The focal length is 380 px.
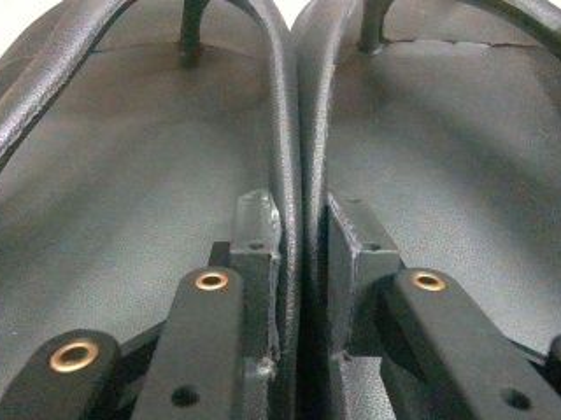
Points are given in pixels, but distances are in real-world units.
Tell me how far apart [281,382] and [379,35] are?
0.187 meters

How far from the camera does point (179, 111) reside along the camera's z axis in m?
0.183

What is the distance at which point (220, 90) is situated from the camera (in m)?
0.188

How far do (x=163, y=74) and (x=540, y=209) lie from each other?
0.622ft

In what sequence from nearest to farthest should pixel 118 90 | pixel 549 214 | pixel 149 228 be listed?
pixel 149 228 < pixel 549 214 < pixel 118 90

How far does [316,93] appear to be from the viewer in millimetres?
133

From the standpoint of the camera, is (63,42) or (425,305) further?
(63,42)

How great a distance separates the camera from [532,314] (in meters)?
0.131

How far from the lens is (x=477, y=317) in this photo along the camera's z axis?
0.214 feet

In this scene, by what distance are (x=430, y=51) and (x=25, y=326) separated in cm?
22.7

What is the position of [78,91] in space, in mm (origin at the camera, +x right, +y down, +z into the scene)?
(-101, -59, 184)

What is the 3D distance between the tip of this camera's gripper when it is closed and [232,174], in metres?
0.057

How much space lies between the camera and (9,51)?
19.9cm

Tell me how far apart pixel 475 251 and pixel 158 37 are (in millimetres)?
192

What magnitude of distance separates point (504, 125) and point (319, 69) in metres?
0.110

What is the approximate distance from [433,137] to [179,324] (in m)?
0.162

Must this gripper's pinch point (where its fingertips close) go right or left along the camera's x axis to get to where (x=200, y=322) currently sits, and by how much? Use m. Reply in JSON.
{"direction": "left", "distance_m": 0.017}

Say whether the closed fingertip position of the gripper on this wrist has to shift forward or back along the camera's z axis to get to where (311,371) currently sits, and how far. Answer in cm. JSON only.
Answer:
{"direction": "back", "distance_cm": 2.5}

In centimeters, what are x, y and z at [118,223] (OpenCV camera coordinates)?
(-6.5, 0.5, 14.8)

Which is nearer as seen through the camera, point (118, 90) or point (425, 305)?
point (425, 305)

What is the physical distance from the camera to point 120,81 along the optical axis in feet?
0.629

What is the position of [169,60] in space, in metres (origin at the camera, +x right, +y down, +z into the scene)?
(-0.060, -0.081, 0.202)

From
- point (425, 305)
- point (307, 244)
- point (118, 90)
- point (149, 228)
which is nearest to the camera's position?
point (425, 305)

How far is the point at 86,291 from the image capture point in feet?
0.418

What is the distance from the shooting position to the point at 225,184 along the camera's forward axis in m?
0.157

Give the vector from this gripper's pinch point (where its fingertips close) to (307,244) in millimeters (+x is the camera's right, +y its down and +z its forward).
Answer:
(3, 1, -13)

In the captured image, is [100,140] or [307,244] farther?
[100,140]
